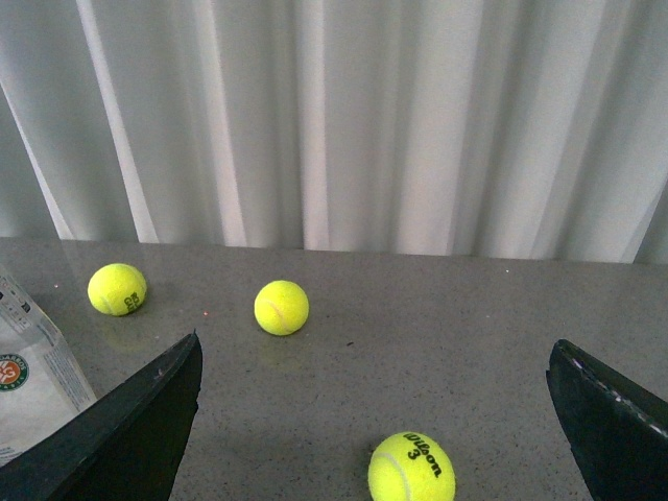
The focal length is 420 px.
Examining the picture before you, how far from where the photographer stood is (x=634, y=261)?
2.305ft

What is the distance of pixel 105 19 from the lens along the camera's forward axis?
1.755 ft

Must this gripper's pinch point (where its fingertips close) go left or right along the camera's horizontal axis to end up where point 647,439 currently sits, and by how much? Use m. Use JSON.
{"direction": "right", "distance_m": 0.046}

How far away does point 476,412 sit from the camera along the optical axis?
42.5 centimetres

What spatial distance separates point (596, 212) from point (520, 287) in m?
0.200

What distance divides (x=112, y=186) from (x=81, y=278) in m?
0.174

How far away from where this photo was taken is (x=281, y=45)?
57.7 cm

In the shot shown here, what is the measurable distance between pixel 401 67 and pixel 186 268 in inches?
17.60

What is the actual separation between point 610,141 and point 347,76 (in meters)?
0.411

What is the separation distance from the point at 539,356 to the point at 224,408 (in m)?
0.369

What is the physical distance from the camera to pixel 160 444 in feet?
0.265

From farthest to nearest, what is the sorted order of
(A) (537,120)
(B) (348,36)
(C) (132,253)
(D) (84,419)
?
(C) (132,253) > (A) (537,120) > (B) (348,36) > (D) (84,419)

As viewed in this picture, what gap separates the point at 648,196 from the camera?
62.3cm

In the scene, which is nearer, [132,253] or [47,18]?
[47,18]

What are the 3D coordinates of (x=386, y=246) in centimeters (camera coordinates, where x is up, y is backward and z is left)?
(1.6, -75.2, -9.4)

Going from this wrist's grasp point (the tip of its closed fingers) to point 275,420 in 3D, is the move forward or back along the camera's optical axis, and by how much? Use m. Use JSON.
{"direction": "forward", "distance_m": 0.316}

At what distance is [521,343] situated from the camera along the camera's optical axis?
51.9 cm

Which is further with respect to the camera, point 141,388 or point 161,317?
point 161,317

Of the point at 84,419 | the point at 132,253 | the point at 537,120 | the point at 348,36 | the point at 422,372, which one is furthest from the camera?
the point at 132,253

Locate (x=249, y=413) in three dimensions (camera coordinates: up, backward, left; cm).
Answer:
(-16.2, -42.4, 8.6)

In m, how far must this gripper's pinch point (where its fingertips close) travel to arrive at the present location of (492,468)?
0.348

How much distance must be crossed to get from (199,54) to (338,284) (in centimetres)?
38.1

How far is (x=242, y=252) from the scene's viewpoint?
0.714 metres

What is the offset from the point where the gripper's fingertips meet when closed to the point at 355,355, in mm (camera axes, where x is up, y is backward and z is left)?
(-97, -398, -17)

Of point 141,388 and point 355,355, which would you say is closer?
point 141,388

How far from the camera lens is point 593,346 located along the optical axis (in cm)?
51.7

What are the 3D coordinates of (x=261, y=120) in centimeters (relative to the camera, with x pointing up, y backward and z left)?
(20.3, -62.3, 11.0)
